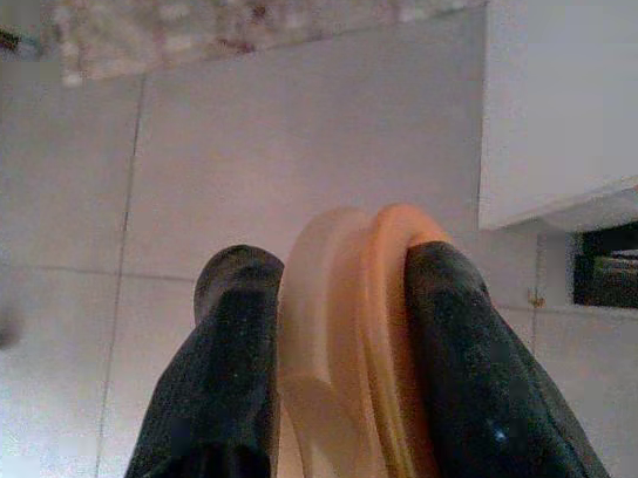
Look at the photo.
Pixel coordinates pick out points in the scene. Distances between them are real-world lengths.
> Straight-line distance, the spot at pixel column 569, row 333 to the spot at pixel column 190, row 50? Round it.
0.67 metres.
> Straight-line distance, the spot at pixel column 161, row 132 to the spot at pixel column 408, row 190? Round it.
0.36 metres.
> Straight-line distance, the spot at pixel column 415, row 345 to the spot at pixel column 97, row 390? Round it.
0.66 metres.
